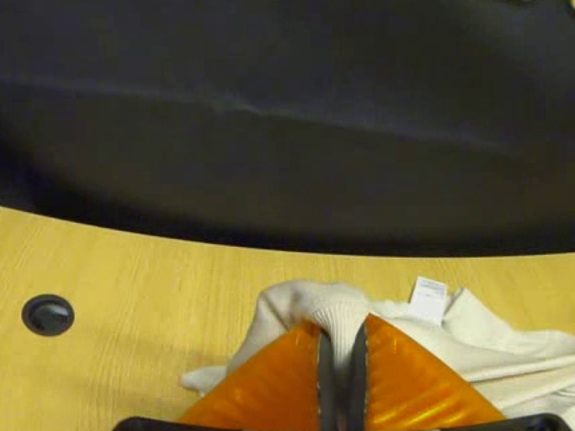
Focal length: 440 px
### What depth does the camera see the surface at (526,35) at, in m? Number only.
0.298

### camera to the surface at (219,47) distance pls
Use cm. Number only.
31.7

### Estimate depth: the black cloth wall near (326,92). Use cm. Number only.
34.8

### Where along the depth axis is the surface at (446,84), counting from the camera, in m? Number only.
0.339

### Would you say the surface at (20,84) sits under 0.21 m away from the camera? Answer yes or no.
No.

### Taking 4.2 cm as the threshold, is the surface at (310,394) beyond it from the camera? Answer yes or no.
Yes.

